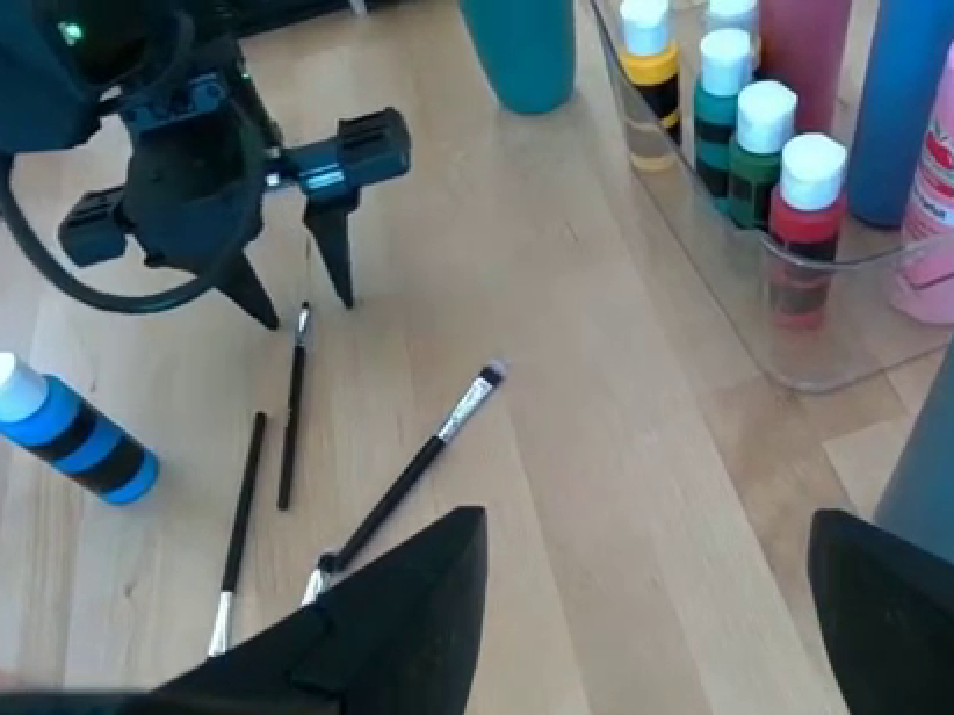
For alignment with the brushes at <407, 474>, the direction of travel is left.
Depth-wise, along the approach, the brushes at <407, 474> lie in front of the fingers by 9.8 inches.
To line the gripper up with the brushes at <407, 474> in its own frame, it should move 4.0 inches left and 4.2 inches down.
